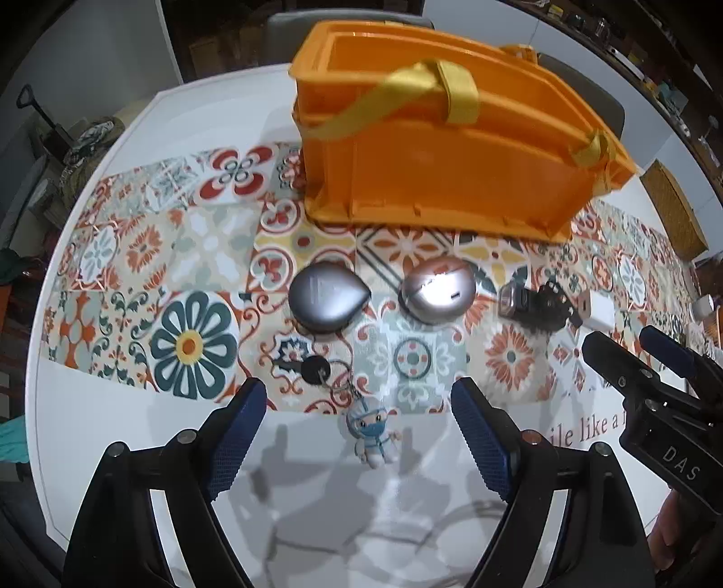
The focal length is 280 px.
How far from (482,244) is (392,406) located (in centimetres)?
17.6

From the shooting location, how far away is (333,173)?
19.5 centimetres

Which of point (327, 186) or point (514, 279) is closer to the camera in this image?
point (327, 186)

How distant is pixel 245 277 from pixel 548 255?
312 mm

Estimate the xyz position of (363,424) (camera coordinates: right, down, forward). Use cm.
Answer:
(0.4, 7.6, 17.0)

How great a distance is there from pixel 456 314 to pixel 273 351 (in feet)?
0.47

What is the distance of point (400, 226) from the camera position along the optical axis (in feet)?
0.82

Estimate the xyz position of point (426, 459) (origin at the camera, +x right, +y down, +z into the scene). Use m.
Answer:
(0.052, 0.115, 0.185)

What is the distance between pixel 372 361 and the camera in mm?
208

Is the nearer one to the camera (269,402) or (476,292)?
(269,402)

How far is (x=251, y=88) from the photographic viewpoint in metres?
0.34

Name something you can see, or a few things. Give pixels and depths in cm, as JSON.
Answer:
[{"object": "small masked figurine", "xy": [373, 434], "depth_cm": 17.0}]

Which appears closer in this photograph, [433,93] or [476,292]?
[433,93]

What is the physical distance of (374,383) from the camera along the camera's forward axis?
0.665ft

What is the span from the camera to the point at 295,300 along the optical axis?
0.639 feet

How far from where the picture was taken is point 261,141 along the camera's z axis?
11.28 inches

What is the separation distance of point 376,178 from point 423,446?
0.687 feet

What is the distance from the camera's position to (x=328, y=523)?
16.4cm
